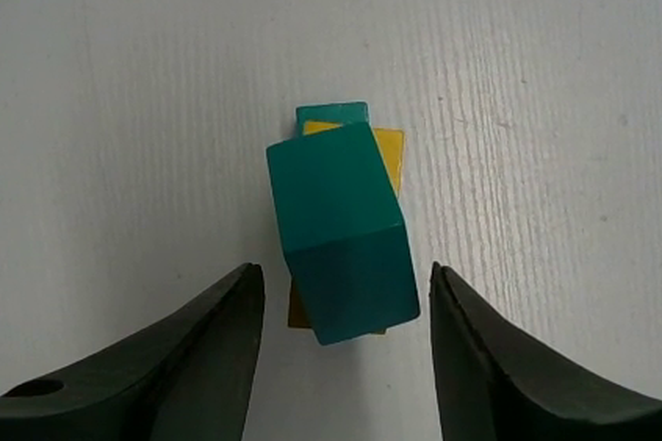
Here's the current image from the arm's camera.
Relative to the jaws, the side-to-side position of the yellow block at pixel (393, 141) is 1.2 cm right.
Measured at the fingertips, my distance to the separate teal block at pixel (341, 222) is 3.0 cm.
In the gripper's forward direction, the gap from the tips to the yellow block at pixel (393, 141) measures 2.9 cm.
